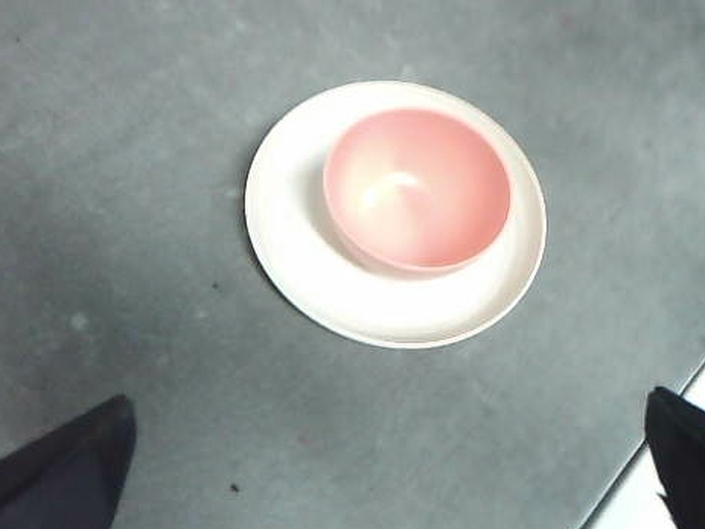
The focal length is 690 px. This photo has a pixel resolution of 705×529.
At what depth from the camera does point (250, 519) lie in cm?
38.6

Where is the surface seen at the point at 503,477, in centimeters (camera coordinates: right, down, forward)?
(8.9, 12.6, 40.9)

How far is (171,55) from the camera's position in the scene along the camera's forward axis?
52.4cm

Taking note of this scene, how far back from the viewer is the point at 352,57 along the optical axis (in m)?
0.544

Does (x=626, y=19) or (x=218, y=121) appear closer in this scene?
(x=218, y=121)

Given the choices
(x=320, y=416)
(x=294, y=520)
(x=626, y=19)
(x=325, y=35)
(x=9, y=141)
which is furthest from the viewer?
(x=626, y=19)

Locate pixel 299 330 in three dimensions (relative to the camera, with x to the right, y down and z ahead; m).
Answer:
(-0.033, 0.041, 0.436)

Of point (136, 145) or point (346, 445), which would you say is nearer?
point (346, 445)

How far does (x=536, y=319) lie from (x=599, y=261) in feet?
0.228

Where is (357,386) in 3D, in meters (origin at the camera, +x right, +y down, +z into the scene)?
(0.003, 0.074, 0.424)

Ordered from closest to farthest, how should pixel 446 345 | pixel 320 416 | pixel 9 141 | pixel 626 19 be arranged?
pixel 320 416, pixel 446 345, pixel 9 141, pixel 626 19

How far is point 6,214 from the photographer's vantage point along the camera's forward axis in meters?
0.453

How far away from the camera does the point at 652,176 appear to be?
1.709ft

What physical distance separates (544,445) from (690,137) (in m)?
0.290

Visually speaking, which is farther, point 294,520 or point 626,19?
point 626,19

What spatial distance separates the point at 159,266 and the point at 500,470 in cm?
24.5

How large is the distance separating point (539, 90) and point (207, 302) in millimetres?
312

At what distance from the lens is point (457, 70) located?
0.550m

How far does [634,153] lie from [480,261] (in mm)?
170

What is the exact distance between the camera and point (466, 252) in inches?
17.40

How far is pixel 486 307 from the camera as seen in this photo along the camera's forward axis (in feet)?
1.465

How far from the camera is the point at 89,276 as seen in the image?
439mm

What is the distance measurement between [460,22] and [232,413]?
0.369 m
